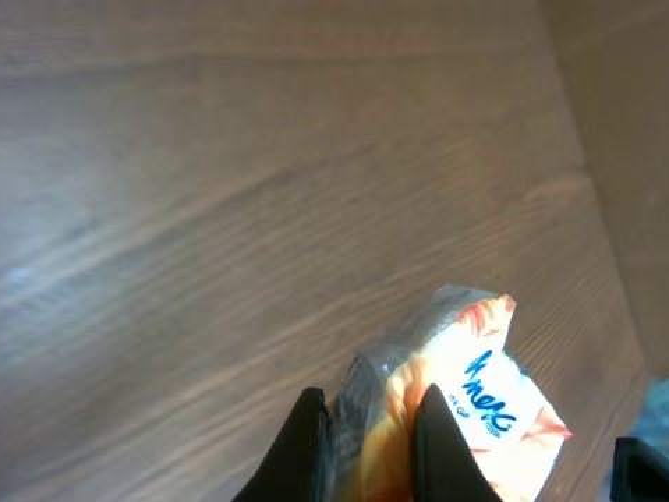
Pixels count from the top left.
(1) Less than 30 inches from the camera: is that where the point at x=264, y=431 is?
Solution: Yep.
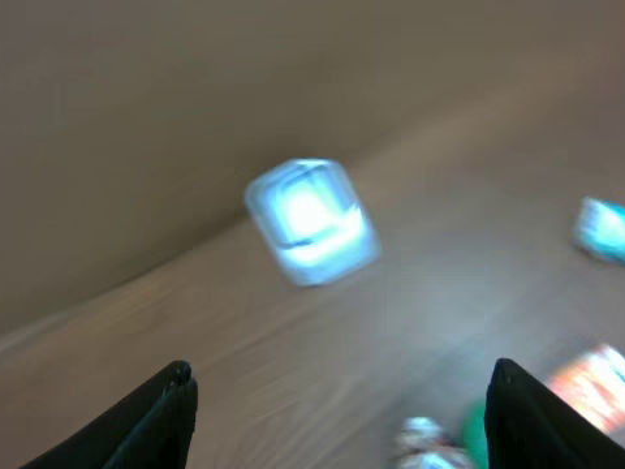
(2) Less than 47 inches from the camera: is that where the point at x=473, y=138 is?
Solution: Yep.
